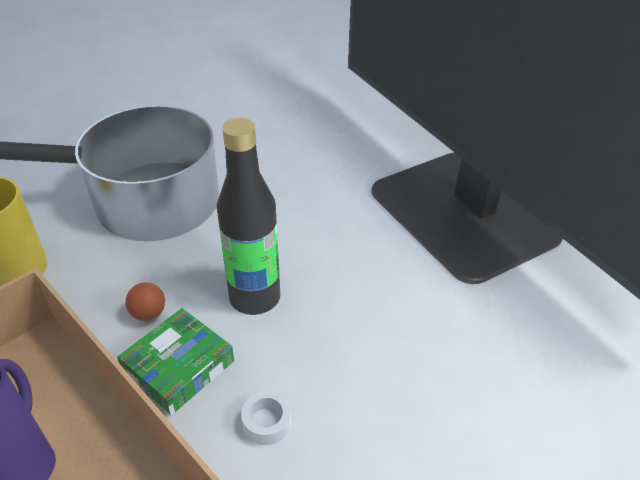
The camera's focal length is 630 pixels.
- Need depth of the spot at [366, 469] from the camera. Answer in a sentence.
- It's 23.0in away.
- How far is the monitor at [512, 127] located from the bottle at [247, 224]? Answer in a sentence.
- The distance is about 12.3in.
- Is the pot at [141, 158] nearer the camera than the bottle at [247, 224], or is it the reverse? Answer in a sentence.
- It looks like the bottle is nearer.
- Does the camera see the spot at [13, 78] from a shorter distance than the spot at [162, 219]?
- Nope.
- Quick check: how far is the box at [176, 360] from the pot at [141, 158]? Answer in a sentence.
- It comes to 14.7in.
- Which sits closer to the camera, the box at [176, 360] or the spot at [621, 291], in this frame? Tell me briefly.
- The box at [176, 360], it seems.
